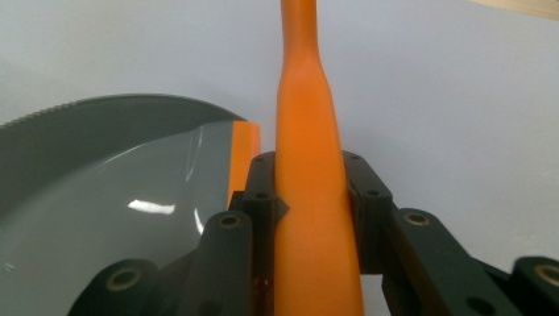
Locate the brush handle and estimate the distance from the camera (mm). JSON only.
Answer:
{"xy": [310, 163], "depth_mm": 95}

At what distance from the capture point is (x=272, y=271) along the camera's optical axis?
79 millimetres

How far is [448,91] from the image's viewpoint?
0.678 ft

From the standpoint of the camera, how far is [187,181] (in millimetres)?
163

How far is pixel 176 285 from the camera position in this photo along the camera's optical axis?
6.2 cm

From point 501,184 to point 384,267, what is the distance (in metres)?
0.130

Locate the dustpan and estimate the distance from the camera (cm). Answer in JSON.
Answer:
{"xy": [112, 203], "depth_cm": 14.9}

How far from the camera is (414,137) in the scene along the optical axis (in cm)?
18.1

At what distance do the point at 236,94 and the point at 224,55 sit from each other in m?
0.048

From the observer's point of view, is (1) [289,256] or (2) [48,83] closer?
(1) [289,256]

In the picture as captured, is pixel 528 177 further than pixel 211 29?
No

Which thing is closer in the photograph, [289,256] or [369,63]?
[289,256]

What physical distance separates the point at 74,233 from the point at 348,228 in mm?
127

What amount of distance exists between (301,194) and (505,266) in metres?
0.119

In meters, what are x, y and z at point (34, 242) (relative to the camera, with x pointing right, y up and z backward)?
(-0.112, -0.039, -0.130)

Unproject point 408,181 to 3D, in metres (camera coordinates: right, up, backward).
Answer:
(0.074, -0.013, -0.163)

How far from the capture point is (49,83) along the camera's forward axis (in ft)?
0.695

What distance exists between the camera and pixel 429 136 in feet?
0.598

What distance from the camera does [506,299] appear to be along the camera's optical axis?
0.047 meters
